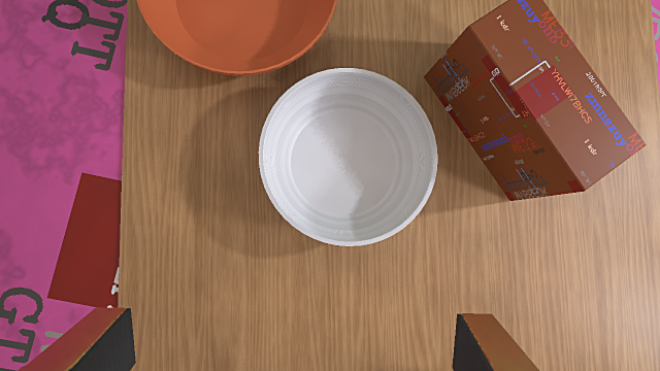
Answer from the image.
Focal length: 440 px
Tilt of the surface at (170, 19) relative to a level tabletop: 42 deg
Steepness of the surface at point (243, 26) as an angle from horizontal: 0 deg
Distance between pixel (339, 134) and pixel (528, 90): 12.9 centimetres
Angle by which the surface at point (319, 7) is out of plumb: 44 deg
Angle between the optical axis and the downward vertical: 8 deg
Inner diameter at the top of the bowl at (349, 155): 11.4 centimetres
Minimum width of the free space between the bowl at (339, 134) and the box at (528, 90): 3.2 centimetres
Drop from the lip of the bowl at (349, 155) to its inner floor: 3.2 centimetres
